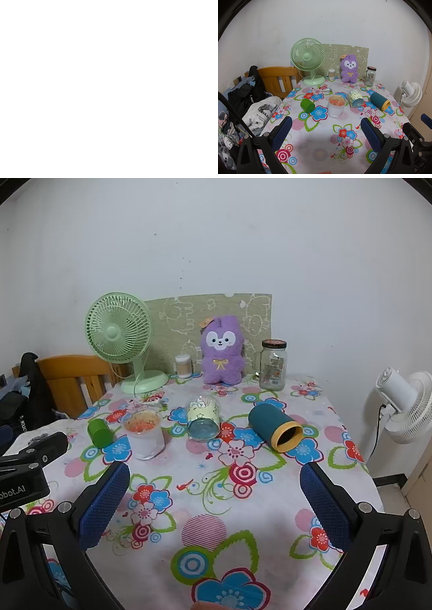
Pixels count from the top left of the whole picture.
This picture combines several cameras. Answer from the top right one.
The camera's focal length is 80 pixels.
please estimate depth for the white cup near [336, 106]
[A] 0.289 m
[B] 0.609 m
A
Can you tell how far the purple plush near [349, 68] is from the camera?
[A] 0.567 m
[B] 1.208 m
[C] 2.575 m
A
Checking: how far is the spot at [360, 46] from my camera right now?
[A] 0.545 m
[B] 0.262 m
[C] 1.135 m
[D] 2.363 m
A
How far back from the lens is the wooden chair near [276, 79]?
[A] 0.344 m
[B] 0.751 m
B
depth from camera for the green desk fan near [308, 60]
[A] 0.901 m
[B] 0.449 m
B
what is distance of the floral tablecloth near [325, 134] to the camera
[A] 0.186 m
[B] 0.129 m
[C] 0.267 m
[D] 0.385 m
C
